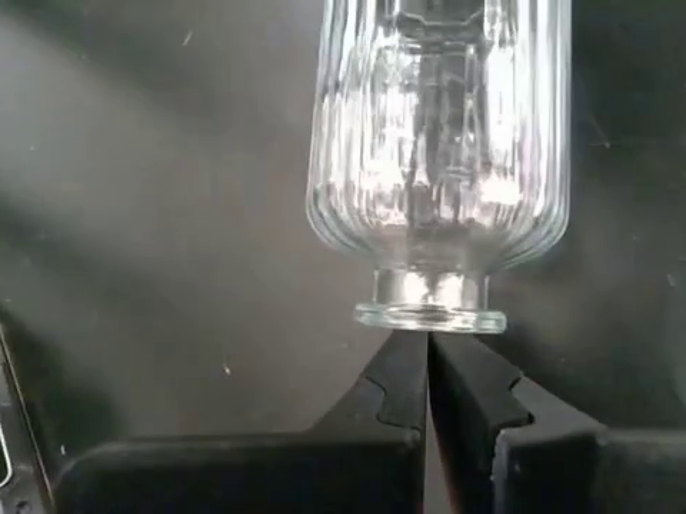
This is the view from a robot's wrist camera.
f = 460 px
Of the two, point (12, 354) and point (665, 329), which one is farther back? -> Point (12, 354)
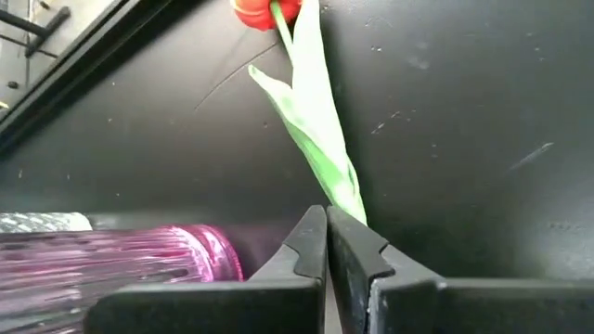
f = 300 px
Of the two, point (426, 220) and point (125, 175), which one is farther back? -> Point (125, 175)
